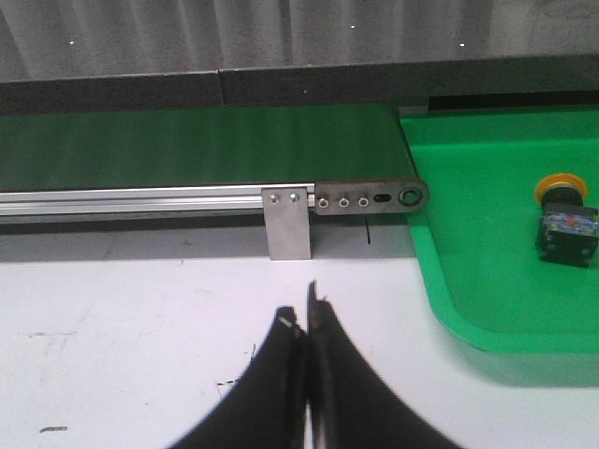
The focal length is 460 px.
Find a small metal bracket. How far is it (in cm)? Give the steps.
Location: (284, 203)
Endpoints: (266, 225), (308, 222)
Size in the image = sqrt((308 - 266)^2 + (225 - 222)^2) = 42 px
Real size ≈ 3.2 cm
Distance from the camera = focal length * real size / size in the image = 460 * 3.2 / 42 = 35.0 cm
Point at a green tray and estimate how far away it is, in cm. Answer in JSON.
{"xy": [508, 301], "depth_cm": 31.8}
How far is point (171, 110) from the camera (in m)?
0.453
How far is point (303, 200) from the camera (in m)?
0.335
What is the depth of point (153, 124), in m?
0.431
